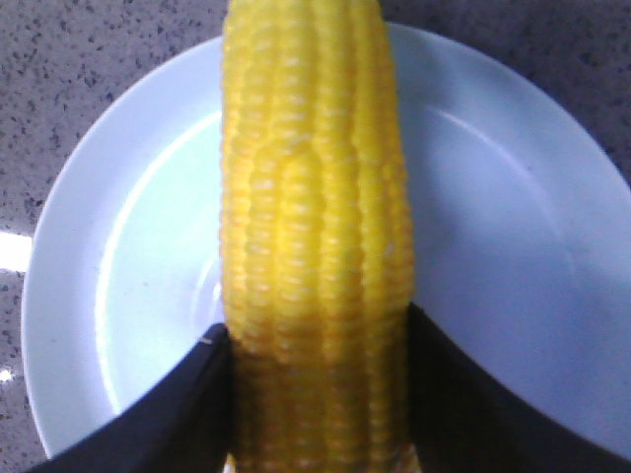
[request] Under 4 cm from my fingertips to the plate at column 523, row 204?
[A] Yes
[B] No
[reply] B
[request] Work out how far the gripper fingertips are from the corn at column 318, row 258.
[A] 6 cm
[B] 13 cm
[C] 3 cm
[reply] C
